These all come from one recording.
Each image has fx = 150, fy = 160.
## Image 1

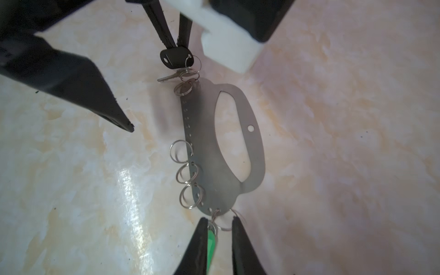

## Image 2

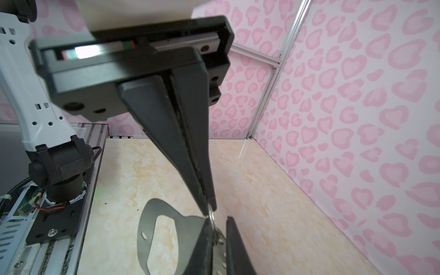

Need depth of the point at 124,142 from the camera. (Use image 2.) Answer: Looks like 573 mm.
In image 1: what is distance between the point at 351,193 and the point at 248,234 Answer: Looks like 111 mm.
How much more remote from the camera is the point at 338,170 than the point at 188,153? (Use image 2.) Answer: 475 mm more distance.
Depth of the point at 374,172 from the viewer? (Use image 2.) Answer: Estimated at 479 mm.
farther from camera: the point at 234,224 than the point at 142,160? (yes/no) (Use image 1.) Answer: no
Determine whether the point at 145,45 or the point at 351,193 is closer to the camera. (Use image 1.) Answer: The point at 351,193 is closer to the camera.
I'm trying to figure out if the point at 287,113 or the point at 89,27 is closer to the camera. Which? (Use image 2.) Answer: The point at 89,27 is the nearer one.
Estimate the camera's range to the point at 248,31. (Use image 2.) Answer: About 659 mm from the camera.
